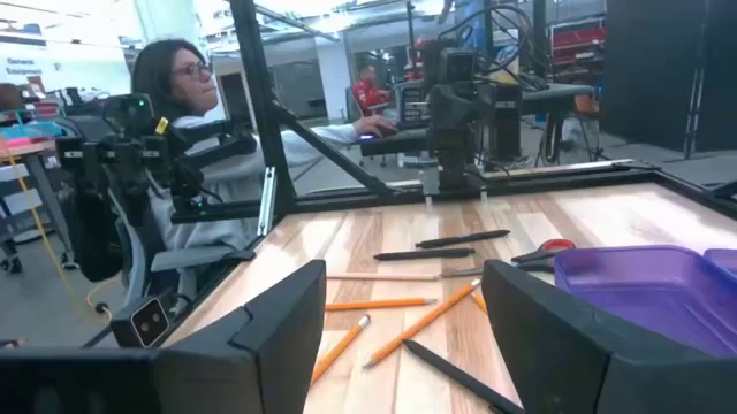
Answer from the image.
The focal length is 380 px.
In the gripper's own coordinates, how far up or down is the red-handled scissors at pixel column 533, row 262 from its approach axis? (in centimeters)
down 17.0cm
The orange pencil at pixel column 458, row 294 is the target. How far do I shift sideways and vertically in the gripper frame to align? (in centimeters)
right 8.8cm; down 18.5cm
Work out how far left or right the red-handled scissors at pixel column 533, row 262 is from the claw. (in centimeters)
right 19.1cm
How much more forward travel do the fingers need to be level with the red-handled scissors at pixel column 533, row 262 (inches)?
12.5in
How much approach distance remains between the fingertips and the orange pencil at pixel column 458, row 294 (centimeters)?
27.0cm
